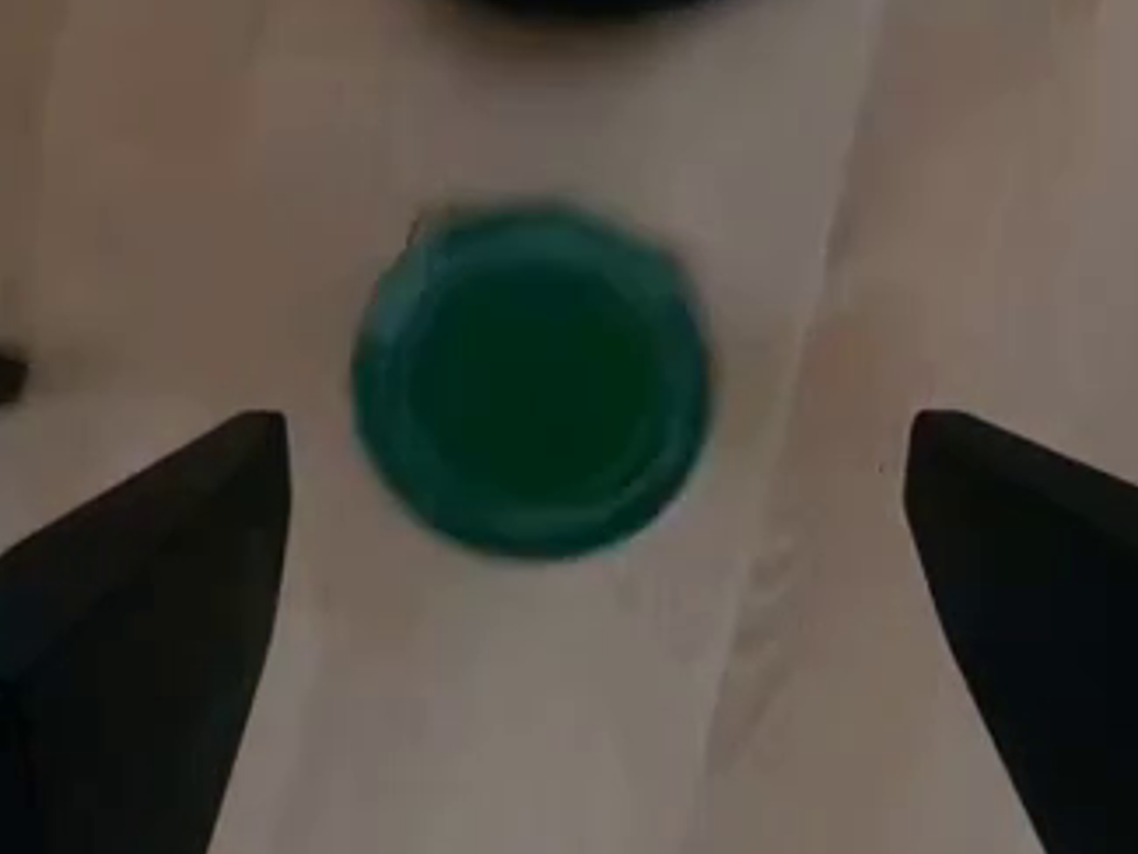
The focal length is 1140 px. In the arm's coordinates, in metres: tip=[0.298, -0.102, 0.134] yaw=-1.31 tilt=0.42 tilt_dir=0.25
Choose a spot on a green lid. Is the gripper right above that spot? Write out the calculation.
Green lid: at (533, 351)
Spot straight below the gripper: (583, 451)
Offset right in the image ≈ -0.005 m
Offset up in the image ≈ 0.012 m
Image right, in the arm's axes = (cos(yaw), sin(yaw)) = (cos(-1.31), sin(-1.31)) = (0.258, -0.966)
Image up, in the arm's axes = (-sin(yaw), cos(yaw)) = (0.966, 0.258)
Move = offset right · image right + offset up · image up = -0.005 · (0.258, -0.966) + 0.012 · (0.966, 0.258) = (0.010, 0.008) m
New position = tip + move = (0.298, -0.102) + (0.010, 0.008) = (0.308, -0.094) m
Distance to move = √(0.010² + 0.008²) = 0.013 m
Lined up (within 0.02 m)? 0.013 < 0.02, so yes
